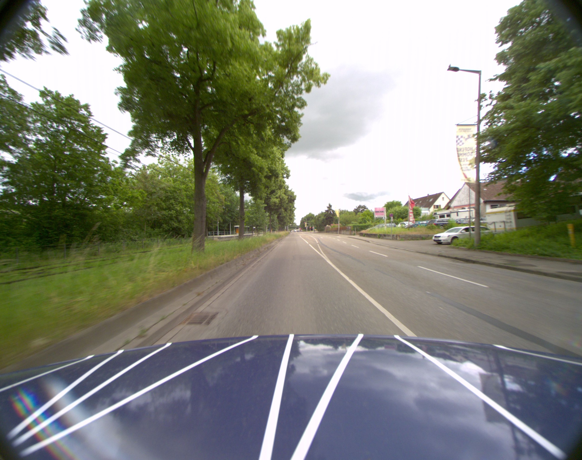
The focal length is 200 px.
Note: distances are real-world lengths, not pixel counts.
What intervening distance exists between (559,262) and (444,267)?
15.7 ft

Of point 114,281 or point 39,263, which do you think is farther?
point 39,263

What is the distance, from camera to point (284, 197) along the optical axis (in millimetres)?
30125

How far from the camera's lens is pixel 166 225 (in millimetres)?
28916

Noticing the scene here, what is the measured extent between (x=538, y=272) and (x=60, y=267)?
22086 millimetres

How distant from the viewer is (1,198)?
1325 cm

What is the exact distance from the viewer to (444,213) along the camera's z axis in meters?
36.3

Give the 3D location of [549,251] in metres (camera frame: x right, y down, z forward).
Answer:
(11.56, 0.85, 9.18)

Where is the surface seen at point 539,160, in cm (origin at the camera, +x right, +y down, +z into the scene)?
(1326, -383, 1096)

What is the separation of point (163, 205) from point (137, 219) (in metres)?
3.34

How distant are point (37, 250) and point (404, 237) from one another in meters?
32.1

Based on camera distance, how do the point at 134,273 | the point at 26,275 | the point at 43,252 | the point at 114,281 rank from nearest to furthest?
the point at 114,281 < the point at 134,273 < the point at 26,275 < the point at 43,252

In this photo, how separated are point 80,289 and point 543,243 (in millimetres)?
17947

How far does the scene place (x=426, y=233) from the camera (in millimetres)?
23562

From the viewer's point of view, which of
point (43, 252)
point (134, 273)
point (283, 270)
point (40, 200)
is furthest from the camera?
point (40, 200)

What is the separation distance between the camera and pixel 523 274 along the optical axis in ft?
23.7

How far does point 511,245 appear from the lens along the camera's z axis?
11412mm

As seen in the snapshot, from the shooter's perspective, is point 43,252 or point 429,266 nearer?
point 429,266

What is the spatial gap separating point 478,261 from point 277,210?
29.7m

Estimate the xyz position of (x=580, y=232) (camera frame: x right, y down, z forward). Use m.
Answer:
(14.68, 0.00, 10.42)

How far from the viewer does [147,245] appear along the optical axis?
75.9 feet

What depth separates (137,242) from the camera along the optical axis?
75.7 ft

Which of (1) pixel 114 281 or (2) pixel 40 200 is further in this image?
(2) pixel 40 200
